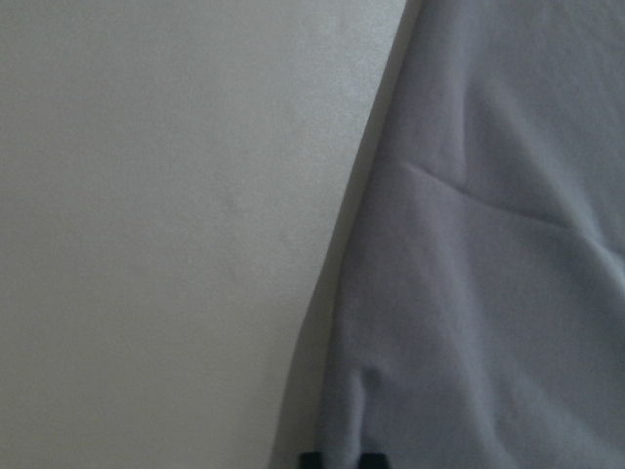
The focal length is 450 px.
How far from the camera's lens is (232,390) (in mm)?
150

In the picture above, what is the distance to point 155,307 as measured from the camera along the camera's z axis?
142 millimetres

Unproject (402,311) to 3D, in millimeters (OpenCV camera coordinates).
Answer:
(33, 27, 166)

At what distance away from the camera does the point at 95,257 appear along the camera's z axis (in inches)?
5.38

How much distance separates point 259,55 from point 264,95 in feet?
0.05

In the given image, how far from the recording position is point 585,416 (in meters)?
0.20

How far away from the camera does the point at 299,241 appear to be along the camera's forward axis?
16.0 centimetres

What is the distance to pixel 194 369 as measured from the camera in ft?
0.48

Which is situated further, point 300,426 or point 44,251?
point 300,426

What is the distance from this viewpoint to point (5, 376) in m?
0.13

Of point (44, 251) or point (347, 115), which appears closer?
point (44, 251)

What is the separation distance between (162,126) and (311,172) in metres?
0.05

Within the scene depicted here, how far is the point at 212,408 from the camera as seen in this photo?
0.483 ft

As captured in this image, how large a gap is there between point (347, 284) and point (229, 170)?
2.27 inches

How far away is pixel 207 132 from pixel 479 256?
0.12 m

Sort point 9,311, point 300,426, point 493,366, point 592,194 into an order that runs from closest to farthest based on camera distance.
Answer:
point 9,311 < point 300,426 < point 493,366 < point 592,194

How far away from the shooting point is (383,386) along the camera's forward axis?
6.39 inches

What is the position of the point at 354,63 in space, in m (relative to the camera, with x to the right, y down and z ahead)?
(0.015, -0.065, 0.170)

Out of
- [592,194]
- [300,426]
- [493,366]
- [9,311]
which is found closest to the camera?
[9,311]

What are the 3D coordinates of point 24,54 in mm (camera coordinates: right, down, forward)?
(-84, -53, 132)

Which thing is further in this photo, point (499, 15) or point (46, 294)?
point (499, 15)

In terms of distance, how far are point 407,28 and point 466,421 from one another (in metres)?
0.15

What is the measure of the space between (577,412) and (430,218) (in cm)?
11.5
